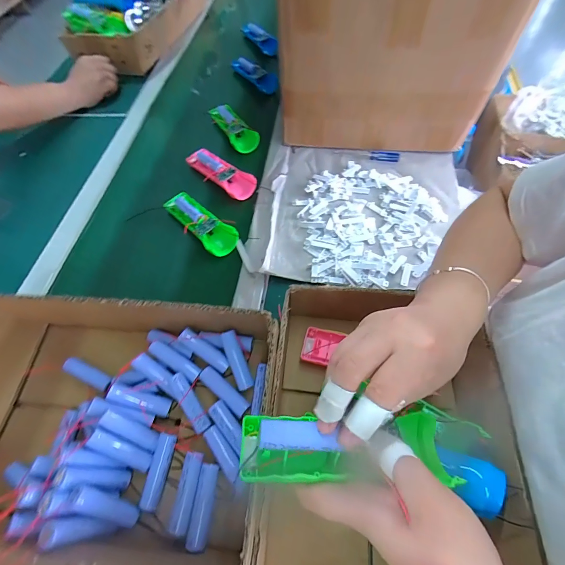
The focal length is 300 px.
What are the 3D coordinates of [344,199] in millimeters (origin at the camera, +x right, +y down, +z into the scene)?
(108, -145, 526)

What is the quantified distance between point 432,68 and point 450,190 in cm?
19.0

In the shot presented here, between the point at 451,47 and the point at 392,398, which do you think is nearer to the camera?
the point at 392,398

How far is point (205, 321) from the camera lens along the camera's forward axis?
1.142 feet

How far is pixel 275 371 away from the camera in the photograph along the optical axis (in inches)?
12.28

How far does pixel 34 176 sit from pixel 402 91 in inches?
29.34

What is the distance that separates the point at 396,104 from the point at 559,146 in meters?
0.593

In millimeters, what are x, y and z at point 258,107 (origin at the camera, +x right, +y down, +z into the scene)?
(-58, -419, 726)

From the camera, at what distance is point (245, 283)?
17.92 inches

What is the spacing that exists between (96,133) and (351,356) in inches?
30.59

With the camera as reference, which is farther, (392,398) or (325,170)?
(325,170)

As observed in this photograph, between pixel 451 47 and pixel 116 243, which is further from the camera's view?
pixel 116 243

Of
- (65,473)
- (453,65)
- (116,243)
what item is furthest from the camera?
(116,243)

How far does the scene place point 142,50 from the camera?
0.717m

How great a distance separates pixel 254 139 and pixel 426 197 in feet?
1.124

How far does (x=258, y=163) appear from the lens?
733 millimetres

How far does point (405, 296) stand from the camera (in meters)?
0.346

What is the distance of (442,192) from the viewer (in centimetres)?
51.8

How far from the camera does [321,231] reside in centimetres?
48.9

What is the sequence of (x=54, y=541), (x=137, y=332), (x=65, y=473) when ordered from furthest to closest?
(x=137, y=332) > (x=65, y=473) > (x=54, y=541)

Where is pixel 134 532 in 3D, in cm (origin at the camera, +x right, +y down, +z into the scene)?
(-13.7, 23.3, 28.2)

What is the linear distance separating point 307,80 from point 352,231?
0.250 meters

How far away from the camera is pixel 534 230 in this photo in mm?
281
